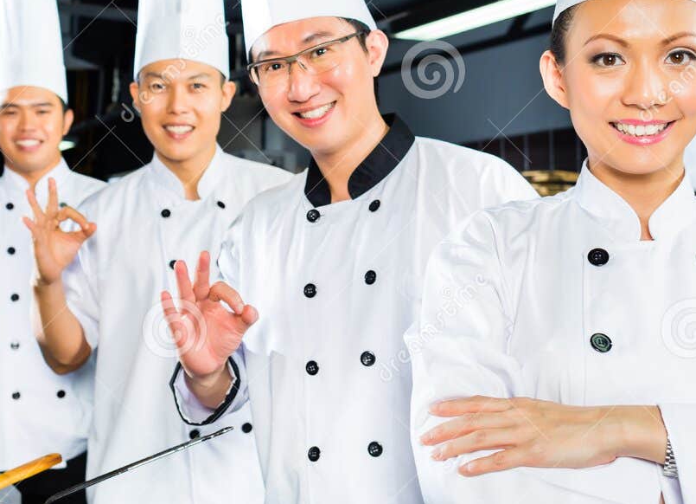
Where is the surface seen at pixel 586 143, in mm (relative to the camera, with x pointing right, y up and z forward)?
(368, 168, 1523)

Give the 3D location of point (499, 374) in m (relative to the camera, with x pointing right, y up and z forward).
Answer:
(0.21, -0.17, 1.39)

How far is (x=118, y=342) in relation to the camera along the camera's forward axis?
2.61 metres

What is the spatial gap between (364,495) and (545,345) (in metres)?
0.52

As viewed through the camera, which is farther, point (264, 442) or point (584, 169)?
point (264, 442)

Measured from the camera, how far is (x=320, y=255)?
1.89 metres

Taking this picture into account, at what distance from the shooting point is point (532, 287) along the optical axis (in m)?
1.45

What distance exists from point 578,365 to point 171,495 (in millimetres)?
1369

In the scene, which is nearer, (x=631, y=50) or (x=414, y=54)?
(x=631, y=50)

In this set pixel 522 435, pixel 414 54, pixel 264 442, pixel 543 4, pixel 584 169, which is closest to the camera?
pixel 522 435

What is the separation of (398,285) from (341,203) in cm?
22

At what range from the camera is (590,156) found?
1.52 meters

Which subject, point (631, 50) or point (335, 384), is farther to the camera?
point (335, 384)

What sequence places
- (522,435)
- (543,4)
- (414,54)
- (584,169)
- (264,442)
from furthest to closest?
(414,54)
(543,4)
(264,442)
(584,169)
(522,435)

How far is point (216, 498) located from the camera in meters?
2.41

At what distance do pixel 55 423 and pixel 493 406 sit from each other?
193cm

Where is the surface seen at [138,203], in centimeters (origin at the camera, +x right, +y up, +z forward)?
(-58, 13, 267)

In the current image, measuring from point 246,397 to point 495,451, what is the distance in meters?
0.82

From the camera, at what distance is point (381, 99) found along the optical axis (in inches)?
202

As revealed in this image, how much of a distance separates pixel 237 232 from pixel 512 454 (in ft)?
3.17

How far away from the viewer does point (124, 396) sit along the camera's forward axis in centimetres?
255

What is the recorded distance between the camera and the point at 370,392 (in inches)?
69.8

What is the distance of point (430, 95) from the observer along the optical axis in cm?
504
